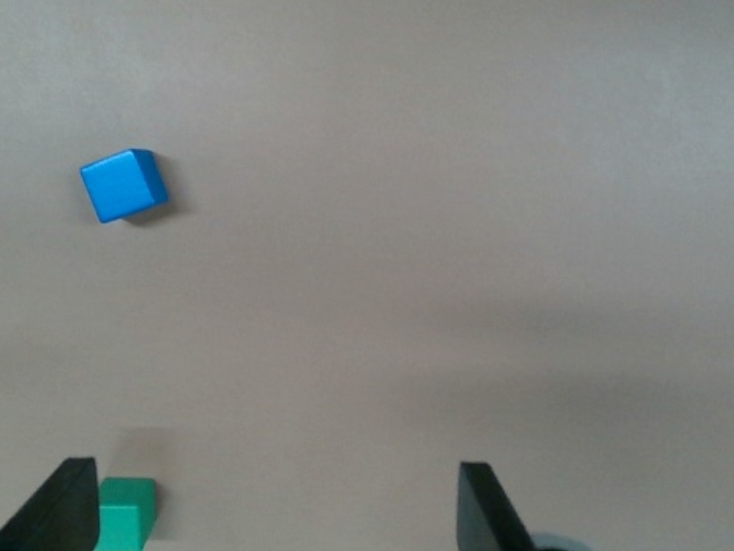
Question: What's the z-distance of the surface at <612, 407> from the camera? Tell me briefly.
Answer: Depth: 61.1 cm.

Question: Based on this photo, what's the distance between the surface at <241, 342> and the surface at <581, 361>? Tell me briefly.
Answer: It comes to 32.4 cm.

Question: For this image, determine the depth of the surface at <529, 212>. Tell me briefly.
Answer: 56.9 cm from the camera.

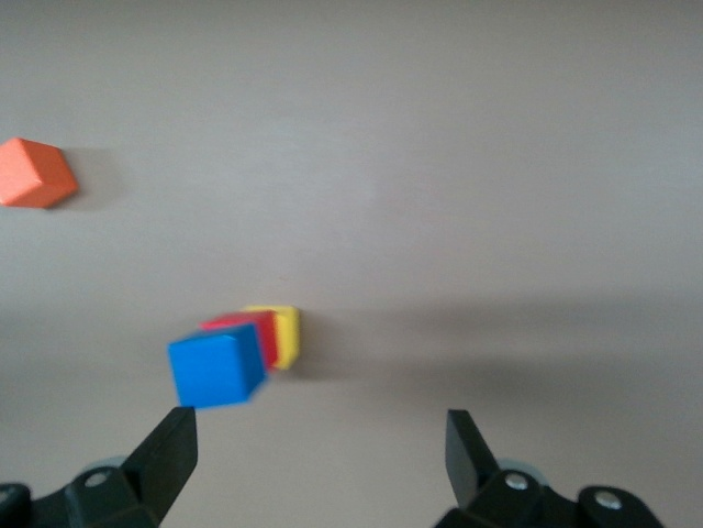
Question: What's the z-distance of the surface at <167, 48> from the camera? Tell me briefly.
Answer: Depth: 43.1 cm.

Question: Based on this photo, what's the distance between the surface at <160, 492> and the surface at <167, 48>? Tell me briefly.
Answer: It comes to 44.2 cm.

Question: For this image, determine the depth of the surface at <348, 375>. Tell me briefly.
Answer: 43.6 cm from the camera.

